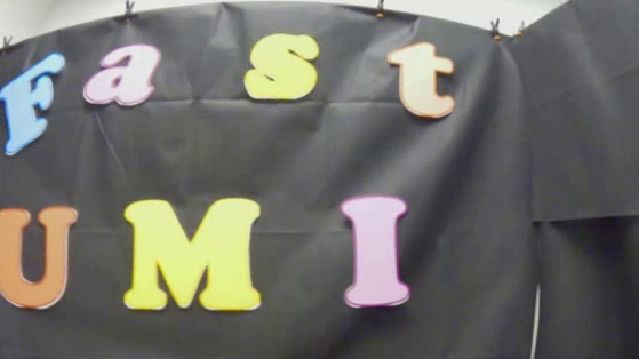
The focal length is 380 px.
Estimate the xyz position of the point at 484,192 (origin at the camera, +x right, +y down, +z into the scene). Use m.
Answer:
(0.479, 0.028, 1.006)

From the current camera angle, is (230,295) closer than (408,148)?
Yes

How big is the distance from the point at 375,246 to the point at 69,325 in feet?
2.87

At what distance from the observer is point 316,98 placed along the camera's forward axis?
1061mm

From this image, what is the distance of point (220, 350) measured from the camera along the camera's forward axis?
811 millimetres

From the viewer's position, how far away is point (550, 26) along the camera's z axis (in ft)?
3.33

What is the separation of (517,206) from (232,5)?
3.928 ft

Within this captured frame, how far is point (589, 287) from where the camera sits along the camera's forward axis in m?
0.71

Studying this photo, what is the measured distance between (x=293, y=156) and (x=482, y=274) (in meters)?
0.65

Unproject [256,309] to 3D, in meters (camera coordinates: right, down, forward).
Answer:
(-0.165, 0.359, 0.859)

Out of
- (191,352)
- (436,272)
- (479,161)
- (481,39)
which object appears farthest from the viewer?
(481,39)

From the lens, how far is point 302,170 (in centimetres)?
99.0

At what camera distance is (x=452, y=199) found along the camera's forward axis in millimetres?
1001

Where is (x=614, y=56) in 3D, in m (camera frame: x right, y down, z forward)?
(0.775, -0.465, 0.730)

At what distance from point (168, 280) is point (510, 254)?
0.95 meters

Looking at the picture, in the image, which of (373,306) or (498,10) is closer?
(373,306)

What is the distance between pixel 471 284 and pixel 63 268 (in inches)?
44.41

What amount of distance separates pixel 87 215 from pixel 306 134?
2.135ft

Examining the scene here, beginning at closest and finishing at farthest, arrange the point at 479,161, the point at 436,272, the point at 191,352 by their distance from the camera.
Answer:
the point at 191,352
the point at 436,272
the point at 479,161

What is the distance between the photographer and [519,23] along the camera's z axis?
1.35 metres

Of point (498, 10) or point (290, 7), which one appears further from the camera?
point (498, 10)

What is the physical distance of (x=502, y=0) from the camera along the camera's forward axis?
4.603ft

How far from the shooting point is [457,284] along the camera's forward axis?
35.79 inches
